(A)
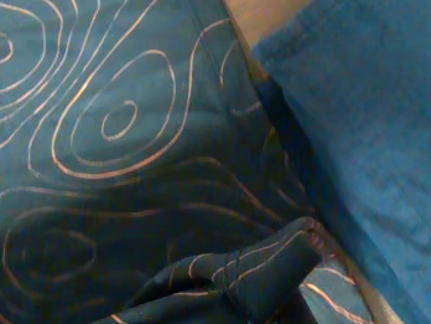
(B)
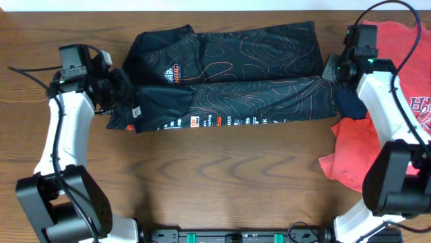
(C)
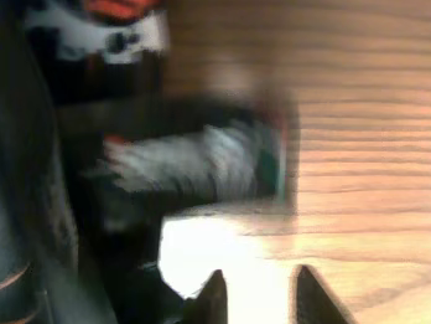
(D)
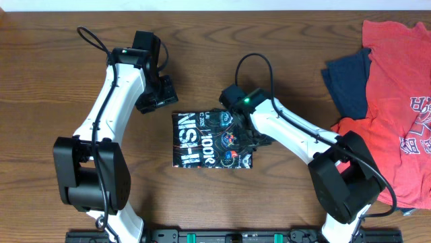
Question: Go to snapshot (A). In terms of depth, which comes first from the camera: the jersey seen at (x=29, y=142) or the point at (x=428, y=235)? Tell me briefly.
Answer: It looks like the point at (x=428, y=235) is nearer.

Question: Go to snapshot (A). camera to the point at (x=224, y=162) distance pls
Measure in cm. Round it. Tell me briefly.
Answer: I'd estimate 22 centimeters.

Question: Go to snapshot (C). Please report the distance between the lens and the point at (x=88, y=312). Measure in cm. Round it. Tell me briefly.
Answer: Depth: 9 centimeters.

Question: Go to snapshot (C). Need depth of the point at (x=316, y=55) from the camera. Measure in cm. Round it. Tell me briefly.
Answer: Depth: 11 centimeters.

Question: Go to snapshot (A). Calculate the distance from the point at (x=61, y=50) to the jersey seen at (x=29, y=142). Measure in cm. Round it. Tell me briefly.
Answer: Around 6 centimeters.

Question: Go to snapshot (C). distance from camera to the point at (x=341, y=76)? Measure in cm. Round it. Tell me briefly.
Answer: The depth is 12 centimeters.

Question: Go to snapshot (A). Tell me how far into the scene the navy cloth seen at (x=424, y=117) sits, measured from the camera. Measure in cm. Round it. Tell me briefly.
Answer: Roughly 19 centimeters.

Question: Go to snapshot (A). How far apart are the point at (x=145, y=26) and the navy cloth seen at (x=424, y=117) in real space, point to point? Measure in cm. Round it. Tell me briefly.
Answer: That's roughly 16 centimeters.

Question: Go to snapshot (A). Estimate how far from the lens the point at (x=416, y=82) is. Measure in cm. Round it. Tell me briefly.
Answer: Somewhere near 19 centimeters.

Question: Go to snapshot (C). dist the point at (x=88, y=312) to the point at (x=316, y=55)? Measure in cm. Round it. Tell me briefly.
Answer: Around 9 centimeters.

